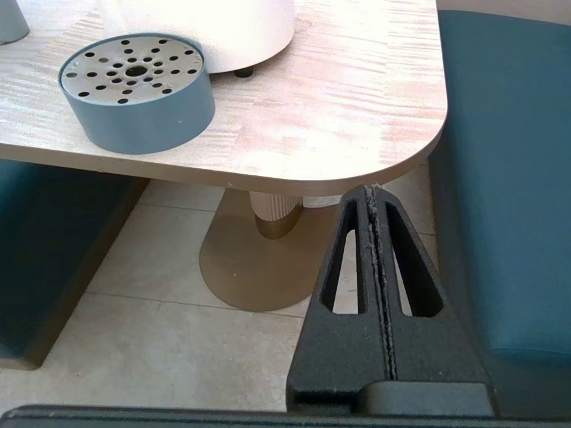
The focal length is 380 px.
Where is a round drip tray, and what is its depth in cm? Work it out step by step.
Position in the image: (134, 81)
Edges: (72, 109), (208, 77)
Span in the image = sqrt((208 - 72)**2 + (109 - 77)**2) = 140 px
Physical span ~ 11.2 cm
Distance from the camera = focal length * physical span / span in the image = 380 * 11.2 / 140 = 30.4 cm
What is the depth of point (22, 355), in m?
0.841
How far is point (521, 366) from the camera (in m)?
0.594
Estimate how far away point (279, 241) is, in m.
1.171
